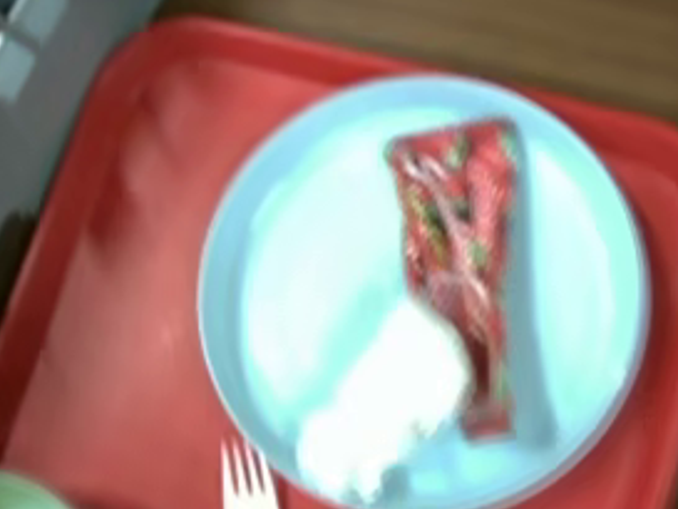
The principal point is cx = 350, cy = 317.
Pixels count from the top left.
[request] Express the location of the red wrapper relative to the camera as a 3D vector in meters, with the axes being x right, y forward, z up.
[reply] (0.044, 0.346, 0.067)
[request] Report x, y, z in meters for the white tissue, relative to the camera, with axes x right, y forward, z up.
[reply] (0.022, 0.323, -0.027)
